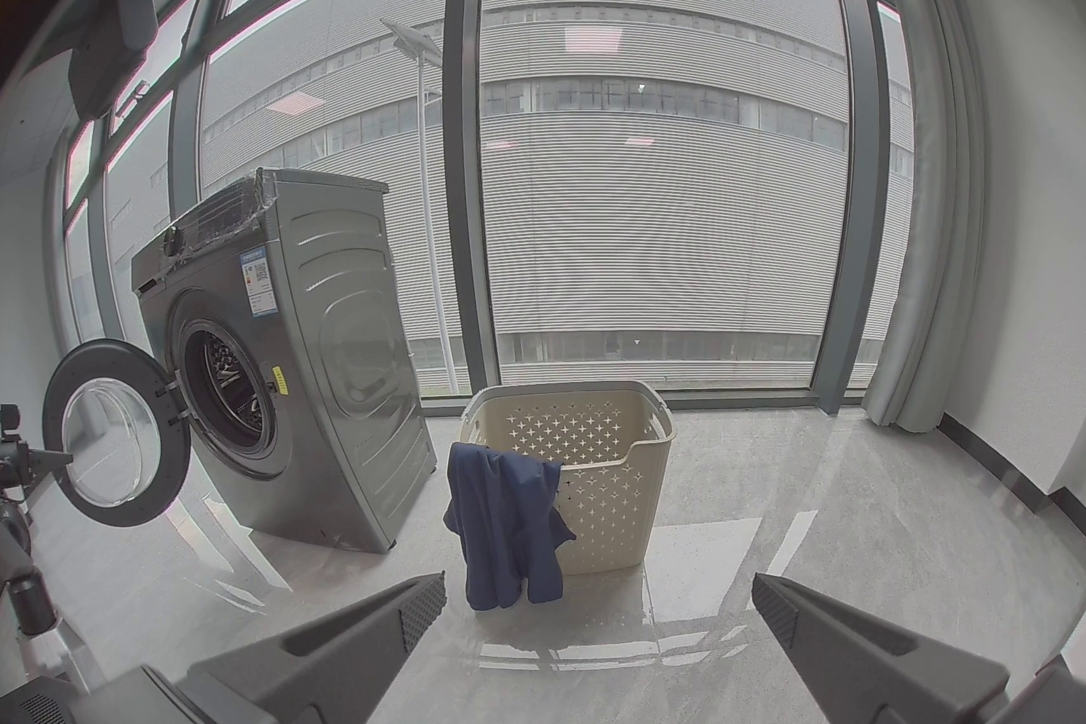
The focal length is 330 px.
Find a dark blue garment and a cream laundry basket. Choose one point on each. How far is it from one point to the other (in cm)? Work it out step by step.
Dark blue garment: pixel (502, 512), depth ≈ 50.8 cm
Cream laundry basket: pixel (608, 430), depth ≈ 78.3 cm
Gap in the image plane ≈ 21.8 cm
Depth gap = 78.3 − 50.8 = 27.5 cm
Straight-line distance = √(gap in the image plane² + depth gap²) = √(21.8² + 27.5²) = 35.1 cm
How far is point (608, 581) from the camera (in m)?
0.67
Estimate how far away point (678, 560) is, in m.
0.71
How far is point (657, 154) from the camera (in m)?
0.95
